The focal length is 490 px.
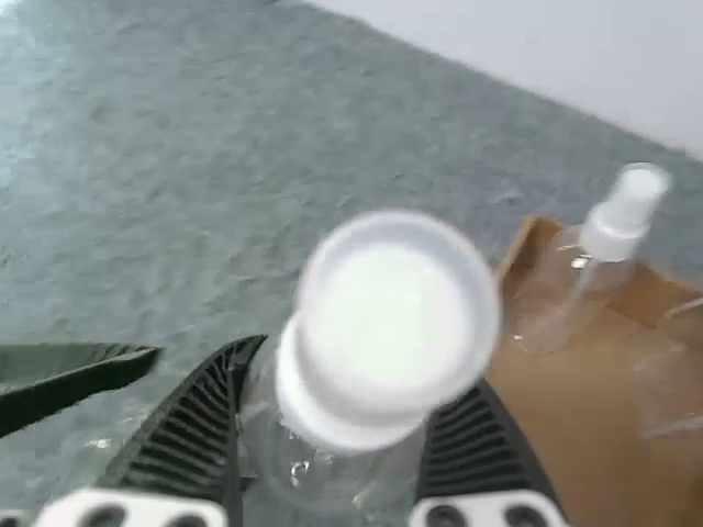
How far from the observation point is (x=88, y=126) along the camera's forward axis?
48.0 centimetres

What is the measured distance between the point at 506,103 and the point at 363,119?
5.98 inches

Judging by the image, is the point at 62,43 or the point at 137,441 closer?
the point at 137,441

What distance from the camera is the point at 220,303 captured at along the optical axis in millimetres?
389

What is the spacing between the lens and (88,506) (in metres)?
0.073

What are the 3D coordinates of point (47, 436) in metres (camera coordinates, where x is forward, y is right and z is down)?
(0.322, -0.203, 0.112)

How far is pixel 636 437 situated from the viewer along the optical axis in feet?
1.166

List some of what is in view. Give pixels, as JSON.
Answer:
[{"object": "clear bottle", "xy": [385, 313]}]

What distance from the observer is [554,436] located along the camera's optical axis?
0.355m

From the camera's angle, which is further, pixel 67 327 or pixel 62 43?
pixel 62 43

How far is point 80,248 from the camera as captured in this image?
1.331 ft

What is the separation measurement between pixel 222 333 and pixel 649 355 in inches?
12.93

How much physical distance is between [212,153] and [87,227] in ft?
0.417

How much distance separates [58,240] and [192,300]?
0.127 m

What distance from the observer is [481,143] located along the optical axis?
490 mm

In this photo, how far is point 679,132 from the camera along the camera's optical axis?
0.514 meters

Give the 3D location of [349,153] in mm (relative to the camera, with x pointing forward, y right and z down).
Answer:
(484, -11, -109)

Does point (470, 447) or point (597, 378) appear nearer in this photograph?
point (470, 447)
